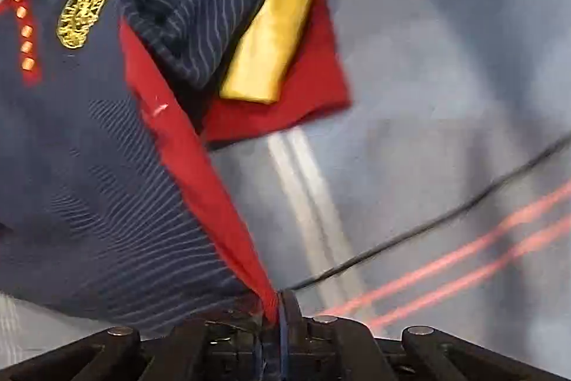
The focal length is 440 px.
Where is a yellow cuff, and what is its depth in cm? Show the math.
Position in the image: (266, 48)
Edges: (251, 22), (300, 41)
Apparent size = √((300 − 251)² + (41 − 22)²) = 53 px
Real size ≈ 3.5 cm
Depth = focal length × real size ÷ apparent size = 440 × 3.5 ÷ 53 = 29.1 cm
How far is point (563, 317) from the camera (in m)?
0.20
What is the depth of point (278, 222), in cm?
27.6
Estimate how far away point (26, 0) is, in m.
0.42
